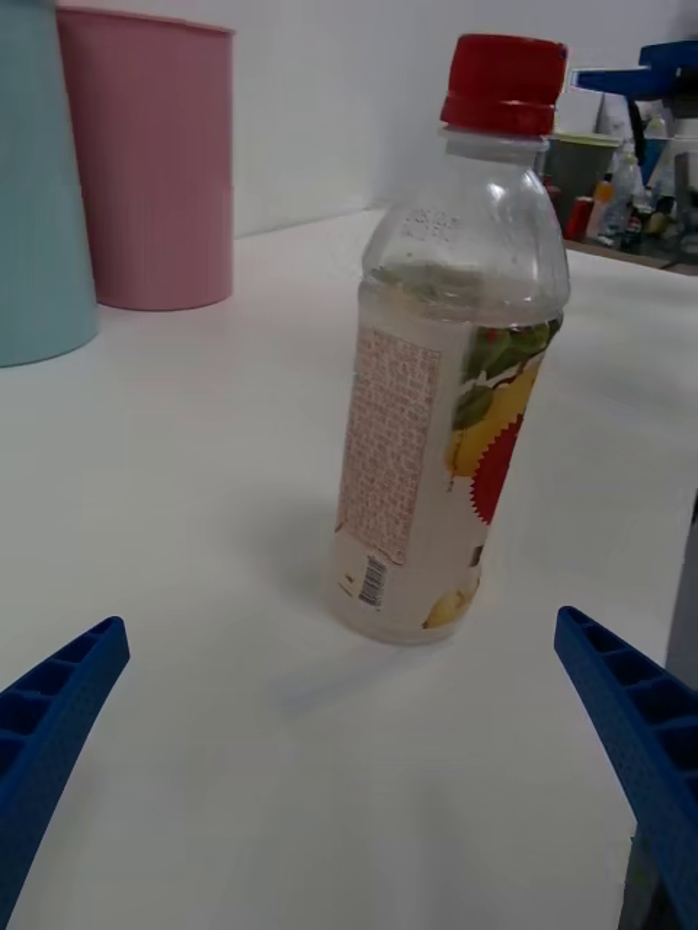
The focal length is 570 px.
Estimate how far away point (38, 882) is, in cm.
16.1
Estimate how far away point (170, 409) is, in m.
0.387
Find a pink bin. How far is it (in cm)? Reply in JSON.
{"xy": [151, 124], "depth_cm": 44.9}
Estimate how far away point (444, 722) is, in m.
0.212
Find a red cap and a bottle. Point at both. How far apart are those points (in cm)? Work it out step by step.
Red cap: pixel (509, 85), depth ≈ 14.6 cm
Bottle: pixel (457, 308), depth ≈ 16.2 cm
Gap in the image plane ≈ 5.4 cm
Depth gap = 16.2 − 14.6 = 1.6 cm
Straight-line distance = √(gap in the image plane² + depth gap²) = √(5.4² + 1.6²) = 5.6 cm
